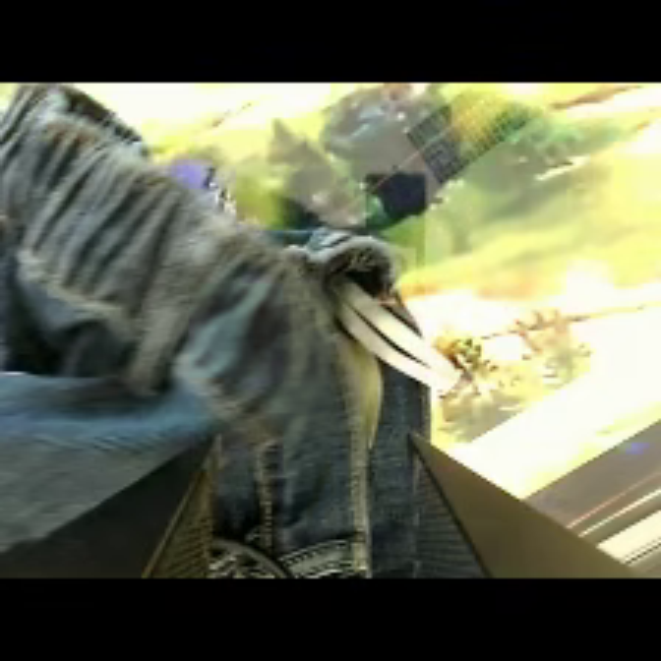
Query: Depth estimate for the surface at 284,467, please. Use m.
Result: 0.22 m
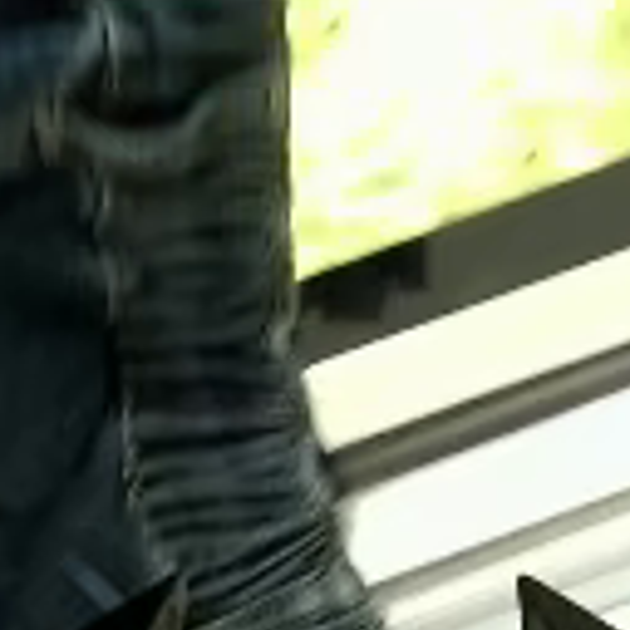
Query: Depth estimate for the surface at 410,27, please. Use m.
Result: 0.23 m
